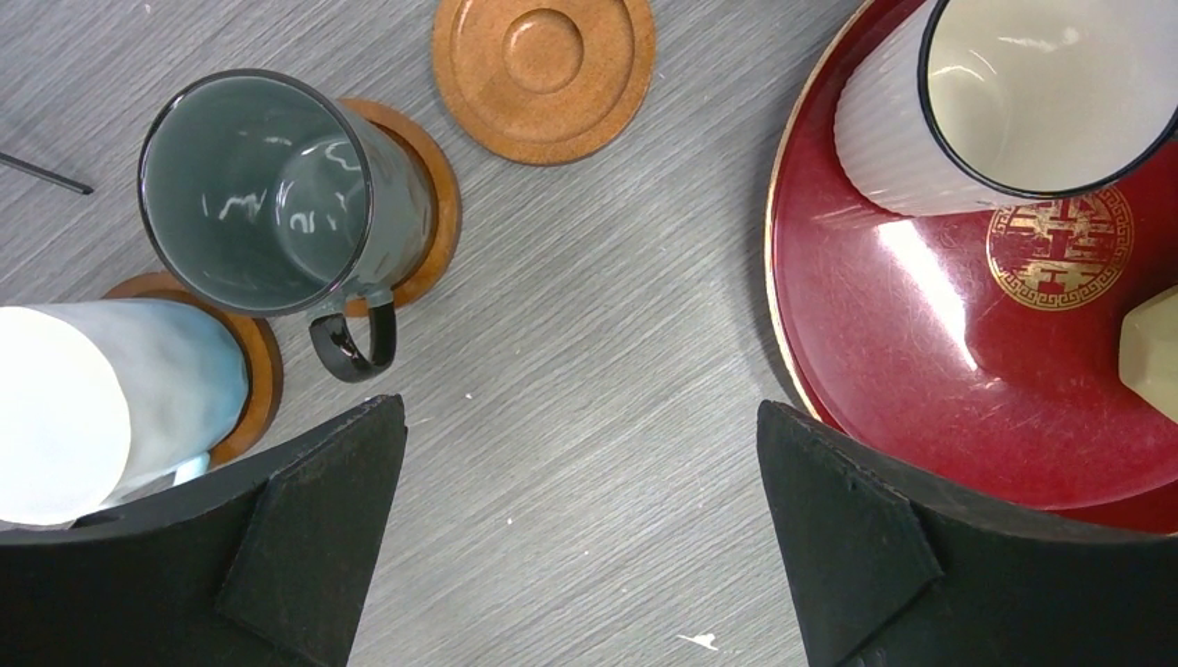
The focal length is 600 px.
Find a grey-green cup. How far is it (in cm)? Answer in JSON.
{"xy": [264, 188], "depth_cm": 28.5}
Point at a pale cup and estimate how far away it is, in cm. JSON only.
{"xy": [97, 403], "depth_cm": 22.9}
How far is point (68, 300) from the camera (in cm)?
32.8
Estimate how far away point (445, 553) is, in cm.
33.5
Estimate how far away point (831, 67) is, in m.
0.275
